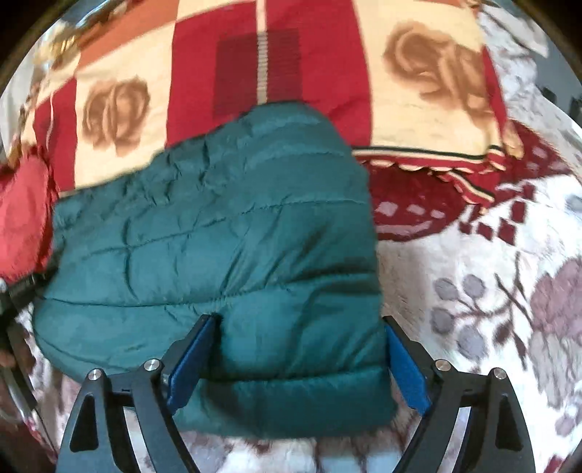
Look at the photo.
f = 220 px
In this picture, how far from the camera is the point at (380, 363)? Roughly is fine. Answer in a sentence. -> The camera is 9 cm from the point at (380, 363).
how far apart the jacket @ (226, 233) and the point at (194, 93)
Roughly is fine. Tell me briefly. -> Looks like 26 cm.
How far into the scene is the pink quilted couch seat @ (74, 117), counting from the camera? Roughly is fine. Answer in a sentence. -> This photo doesn't show any pink quilted couch seat.
